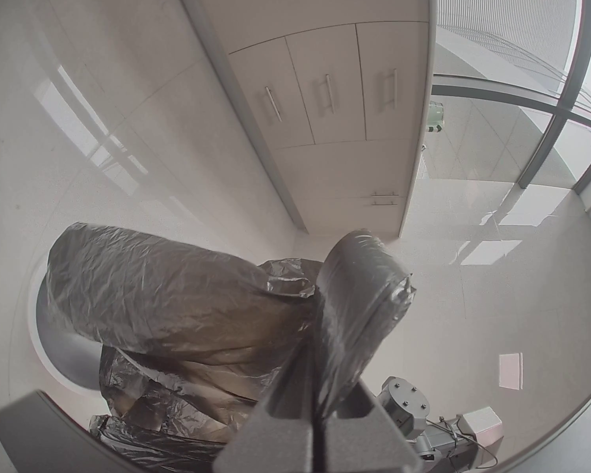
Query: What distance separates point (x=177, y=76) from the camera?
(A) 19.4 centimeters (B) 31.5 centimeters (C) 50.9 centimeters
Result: C
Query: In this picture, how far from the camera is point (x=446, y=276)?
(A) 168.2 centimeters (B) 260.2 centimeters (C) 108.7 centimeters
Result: C
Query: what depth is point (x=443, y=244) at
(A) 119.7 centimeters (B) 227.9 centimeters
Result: A
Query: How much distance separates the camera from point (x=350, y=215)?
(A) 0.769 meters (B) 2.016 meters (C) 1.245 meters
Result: C
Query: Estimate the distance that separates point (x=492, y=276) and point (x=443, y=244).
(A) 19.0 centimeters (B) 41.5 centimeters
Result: B
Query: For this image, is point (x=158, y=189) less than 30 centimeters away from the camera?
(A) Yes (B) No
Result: B
